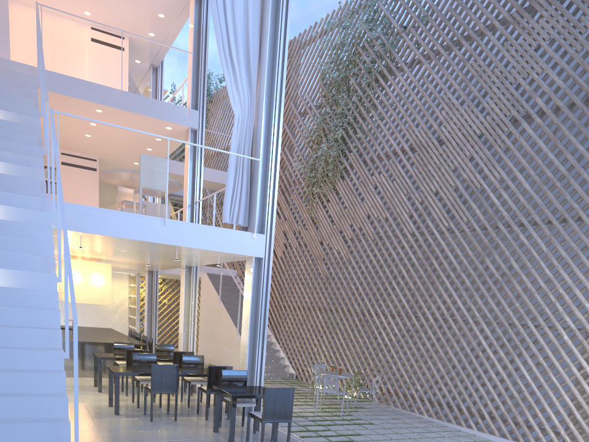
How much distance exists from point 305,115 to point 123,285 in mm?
4169

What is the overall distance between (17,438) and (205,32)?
15.9ft

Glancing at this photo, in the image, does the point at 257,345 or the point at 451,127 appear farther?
the point at 451,127

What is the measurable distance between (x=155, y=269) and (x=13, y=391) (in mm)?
4635

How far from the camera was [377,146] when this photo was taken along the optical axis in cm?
583

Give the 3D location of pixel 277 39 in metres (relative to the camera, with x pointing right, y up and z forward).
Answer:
(-0.12, 1.15, 4.27)

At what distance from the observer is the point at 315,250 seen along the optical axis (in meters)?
6.41

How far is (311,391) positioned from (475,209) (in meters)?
2.42

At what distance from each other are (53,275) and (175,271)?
4813mm

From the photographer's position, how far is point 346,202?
20.0ft

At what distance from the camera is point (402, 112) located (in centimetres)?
561

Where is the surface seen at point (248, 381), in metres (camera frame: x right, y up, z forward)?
(-0.37, -1.21, 3.91)

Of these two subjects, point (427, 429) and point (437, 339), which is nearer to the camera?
point (427, 429)

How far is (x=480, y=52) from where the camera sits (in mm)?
5056

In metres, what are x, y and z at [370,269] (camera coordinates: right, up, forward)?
(0.80, -0.49, 5.55)

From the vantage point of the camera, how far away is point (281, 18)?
4287 millimetres

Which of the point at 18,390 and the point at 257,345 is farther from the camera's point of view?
the point at 257,345

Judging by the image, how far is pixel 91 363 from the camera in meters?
5.09

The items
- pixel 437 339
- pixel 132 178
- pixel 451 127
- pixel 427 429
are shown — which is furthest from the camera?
pixel 451 127

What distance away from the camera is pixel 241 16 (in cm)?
431

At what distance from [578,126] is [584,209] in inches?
22.0

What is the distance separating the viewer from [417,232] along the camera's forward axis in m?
5.11

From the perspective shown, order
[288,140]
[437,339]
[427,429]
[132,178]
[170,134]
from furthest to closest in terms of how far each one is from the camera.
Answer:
[288,140] → [170,134] → [437,339] → [132,178] → [427,429]
